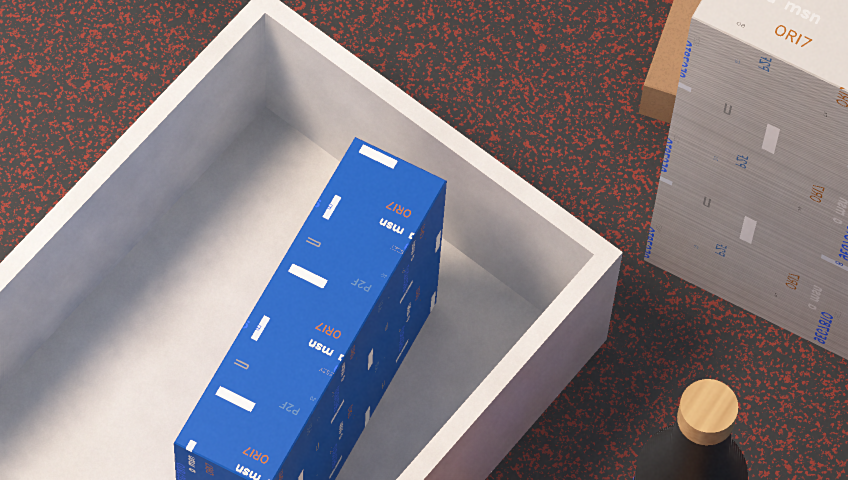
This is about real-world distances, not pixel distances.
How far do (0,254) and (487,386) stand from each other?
1.083 ft

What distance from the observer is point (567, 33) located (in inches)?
94.83

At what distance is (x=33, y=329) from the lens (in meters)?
2.28

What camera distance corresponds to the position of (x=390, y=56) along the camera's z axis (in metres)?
2.40

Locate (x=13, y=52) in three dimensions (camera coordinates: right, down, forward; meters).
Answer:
(-0.246, -0.112, 2.391)

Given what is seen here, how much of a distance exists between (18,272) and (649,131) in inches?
16.18

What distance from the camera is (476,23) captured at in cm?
240.9

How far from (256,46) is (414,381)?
21.3 cm

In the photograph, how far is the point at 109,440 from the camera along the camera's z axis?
89.87 inches

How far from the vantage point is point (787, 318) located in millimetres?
2316

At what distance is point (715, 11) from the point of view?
2.08 meters

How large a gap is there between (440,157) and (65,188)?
0.791ft

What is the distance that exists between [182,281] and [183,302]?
0.044 feet

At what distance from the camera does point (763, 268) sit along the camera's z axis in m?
2.28

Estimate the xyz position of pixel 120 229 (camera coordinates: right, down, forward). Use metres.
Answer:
(-0.175, -0.006, 2.296)

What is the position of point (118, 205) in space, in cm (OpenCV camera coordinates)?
(-17.3, -2.0, 226.7)

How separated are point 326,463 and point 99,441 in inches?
5.62

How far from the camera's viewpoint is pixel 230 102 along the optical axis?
91.29 inches
